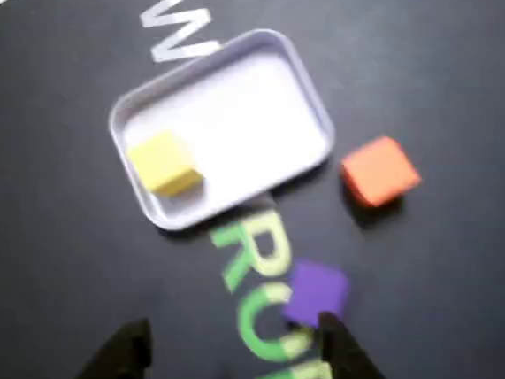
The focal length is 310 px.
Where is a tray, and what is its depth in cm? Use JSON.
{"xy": [302, 170], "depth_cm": 17.8}
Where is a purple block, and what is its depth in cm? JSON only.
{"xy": [315, 290], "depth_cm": 16.0}
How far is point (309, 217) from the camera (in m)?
0.185
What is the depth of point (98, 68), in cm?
18.9
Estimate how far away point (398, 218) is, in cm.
18.4
